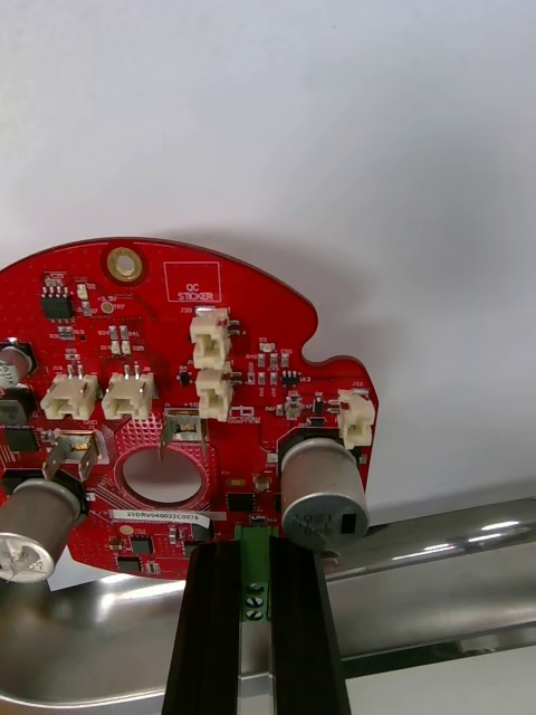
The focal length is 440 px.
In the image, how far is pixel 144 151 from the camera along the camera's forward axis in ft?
0.291

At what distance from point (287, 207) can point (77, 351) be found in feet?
0.178

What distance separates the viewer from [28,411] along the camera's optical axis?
3.72 inches

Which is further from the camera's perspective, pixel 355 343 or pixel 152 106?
pixel 355 343

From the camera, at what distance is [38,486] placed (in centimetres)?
9.7

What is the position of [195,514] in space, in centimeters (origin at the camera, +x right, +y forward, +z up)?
(-1.6, 11.1, -4.3)

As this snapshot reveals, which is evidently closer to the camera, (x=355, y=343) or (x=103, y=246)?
(x=103, y=246)

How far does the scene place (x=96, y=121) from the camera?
86mm

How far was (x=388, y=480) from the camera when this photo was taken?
5.17 inches

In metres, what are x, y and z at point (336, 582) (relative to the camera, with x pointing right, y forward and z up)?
(0.024, 0.132, -0.072)

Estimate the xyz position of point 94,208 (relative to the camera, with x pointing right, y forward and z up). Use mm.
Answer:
(-35, 93, 29)

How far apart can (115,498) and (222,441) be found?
35 millimetres

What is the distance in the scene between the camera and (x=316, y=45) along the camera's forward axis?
8.3cm

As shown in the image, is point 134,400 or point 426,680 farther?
point 426,680

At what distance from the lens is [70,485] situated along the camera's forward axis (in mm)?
100

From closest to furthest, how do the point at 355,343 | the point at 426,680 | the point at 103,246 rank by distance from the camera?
the point at 103,246
the point at 355,343
the point at 426,680

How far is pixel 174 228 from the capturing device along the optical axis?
0.096m

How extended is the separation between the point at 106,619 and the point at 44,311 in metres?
0.104

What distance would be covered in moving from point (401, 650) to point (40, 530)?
0.329 ft

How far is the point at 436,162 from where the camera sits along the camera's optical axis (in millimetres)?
94

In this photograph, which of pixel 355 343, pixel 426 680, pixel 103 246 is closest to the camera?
pixel 103 246

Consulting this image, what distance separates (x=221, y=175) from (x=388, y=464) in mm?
92

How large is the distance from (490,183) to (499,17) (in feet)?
0.100
